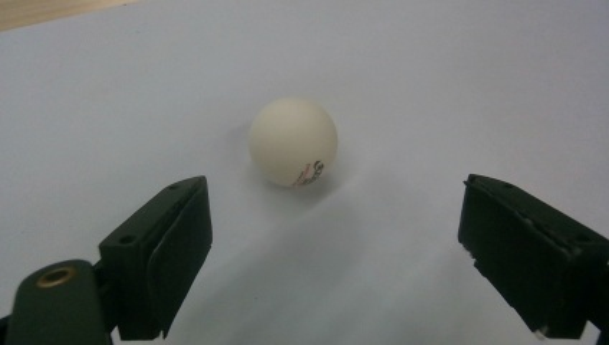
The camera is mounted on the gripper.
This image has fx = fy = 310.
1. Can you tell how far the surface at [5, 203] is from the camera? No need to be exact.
13 centimeters
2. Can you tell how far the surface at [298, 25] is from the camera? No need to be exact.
23 centimeters
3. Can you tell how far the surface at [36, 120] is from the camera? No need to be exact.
16 centimeters
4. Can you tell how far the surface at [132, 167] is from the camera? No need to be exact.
15 centimeters
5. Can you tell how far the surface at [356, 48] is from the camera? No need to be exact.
22 centimeters
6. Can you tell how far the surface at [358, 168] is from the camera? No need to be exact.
16 centimeters
